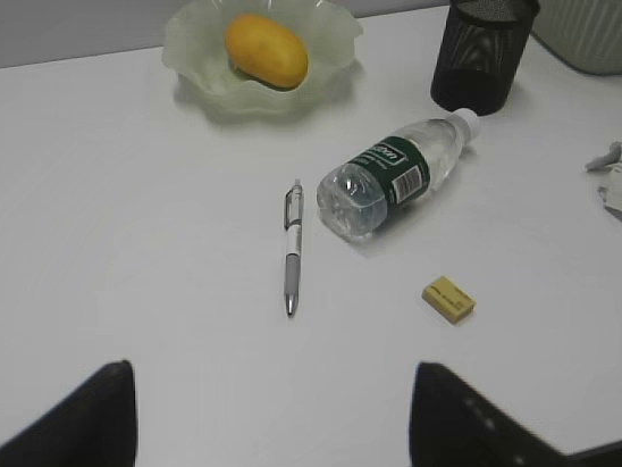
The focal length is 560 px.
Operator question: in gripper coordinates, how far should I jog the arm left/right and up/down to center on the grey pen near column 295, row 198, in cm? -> 2.7 to the right, 5.9 down
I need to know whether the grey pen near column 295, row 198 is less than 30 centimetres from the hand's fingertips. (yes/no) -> no
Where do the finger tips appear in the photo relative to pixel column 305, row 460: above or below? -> above
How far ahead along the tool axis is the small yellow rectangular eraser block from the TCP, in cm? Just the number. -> 27.6
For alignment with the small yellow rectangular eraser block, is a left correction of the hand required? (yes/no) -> no
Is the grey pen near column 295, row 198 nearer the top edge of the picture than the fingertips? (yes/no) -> yes
